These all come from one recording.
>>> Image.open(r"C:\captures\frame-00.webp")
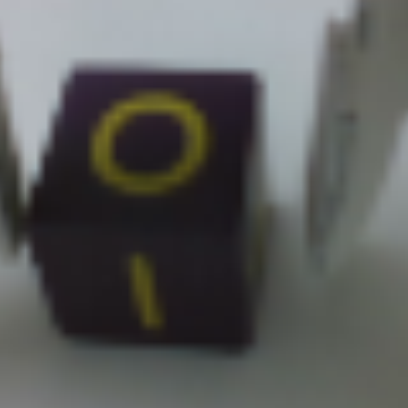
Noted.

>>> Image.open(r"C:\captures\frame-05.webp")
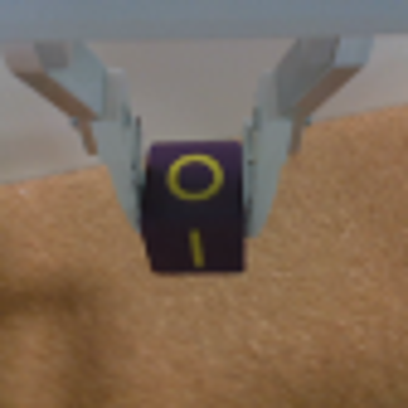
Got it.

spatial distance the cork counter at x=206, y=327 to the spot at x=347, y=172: 215 millimetres
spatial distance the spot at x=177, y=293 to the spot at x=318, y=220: 142 millimetres
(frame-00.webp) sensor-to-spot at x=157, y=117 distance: 193 millimetres
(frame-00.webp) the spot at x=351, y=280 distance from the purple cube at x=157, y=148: 42 millimetres
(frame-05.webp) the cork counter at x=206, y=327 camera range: 383 millimetres
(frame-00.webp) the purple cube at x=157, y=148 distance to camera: 190 millimetres
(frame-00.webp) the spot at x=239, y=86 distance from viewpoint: 196 millimetres
